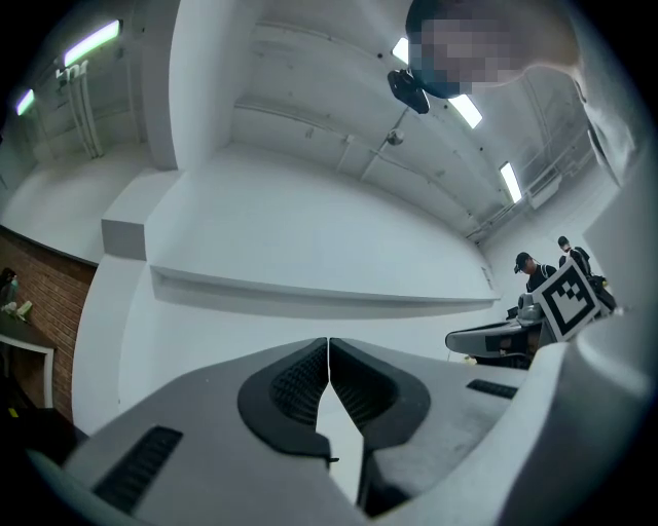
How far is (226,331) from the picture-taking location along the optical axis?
775mm

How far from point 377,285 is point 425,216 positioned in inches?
84.20

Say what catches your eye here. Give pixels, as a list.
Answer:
- ceiling (309,62)

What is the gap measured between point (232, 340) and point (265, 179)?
4.603 feet

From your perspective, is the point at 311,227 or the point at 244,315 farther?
the point at 311,227

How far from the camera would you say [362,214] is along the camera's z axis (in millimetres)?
1653

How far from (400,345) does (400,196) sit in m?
2.28

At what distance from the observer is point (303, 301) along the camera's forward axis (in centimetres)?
107.4

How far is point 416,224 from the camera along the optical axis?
214.3cm

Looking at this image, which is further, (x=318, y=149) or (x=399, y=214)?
(x=399, y=214)

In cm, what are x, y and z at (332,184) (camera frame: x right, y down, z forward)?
(2.2, -94.1, 174.3)

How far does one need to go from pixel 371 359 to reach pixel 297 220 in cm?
125.1

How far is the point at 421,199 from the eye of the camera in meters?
2.42

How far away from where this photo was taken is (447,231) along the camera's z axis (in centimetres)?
268.1

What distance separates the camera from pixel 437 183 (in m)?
2.29

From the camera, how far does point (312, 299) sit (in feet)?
3.63

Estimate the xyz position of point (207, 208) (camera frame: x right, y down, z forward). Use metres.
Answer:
(-0.920, -0.405, 0.935)

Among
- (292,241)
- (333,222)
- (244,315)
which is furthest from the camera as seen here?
(333,222)
